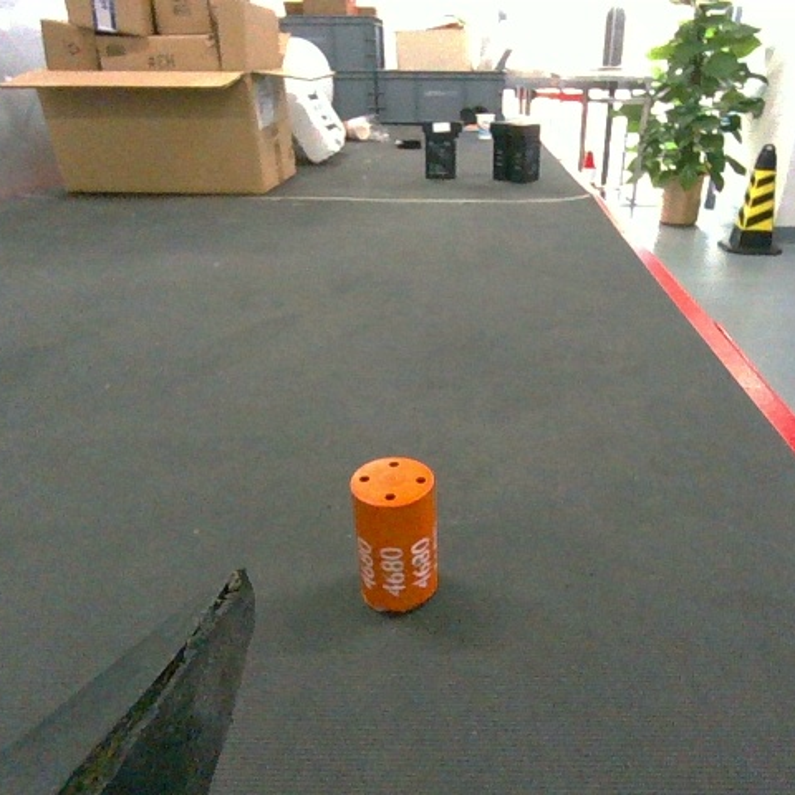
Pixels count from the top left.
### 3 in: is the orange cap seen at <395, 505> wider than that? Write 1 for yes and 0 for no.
0

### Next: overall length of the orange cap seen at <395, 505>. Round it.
3 in.

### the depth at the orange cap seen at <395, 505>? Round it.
13 in.

